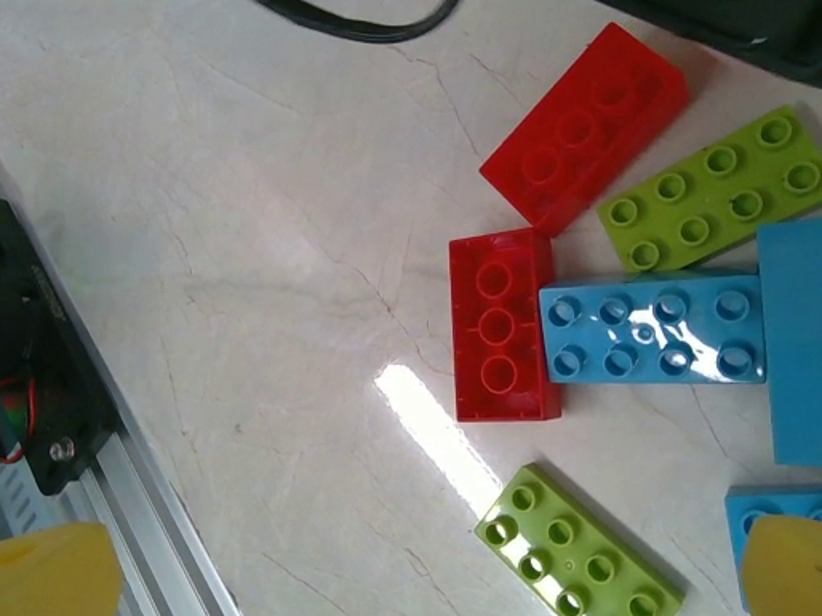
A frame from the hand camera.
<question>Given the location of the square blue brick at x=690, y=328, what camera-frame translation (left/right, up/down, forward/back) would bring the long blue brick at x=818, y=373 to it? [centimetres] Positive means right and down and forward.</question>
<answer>(-2.3, -1.1, 2.3)</answer>
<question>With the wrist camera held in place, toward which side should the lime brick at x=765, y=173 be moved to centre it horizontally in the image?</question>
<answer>left</answer>
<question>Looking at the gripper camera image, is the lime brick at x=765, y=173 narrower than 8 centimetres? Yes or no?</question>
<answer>Yes.</answer>
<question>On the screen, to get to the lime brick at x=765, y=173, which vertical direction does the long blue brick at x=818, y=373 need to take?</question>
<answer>up</answer>
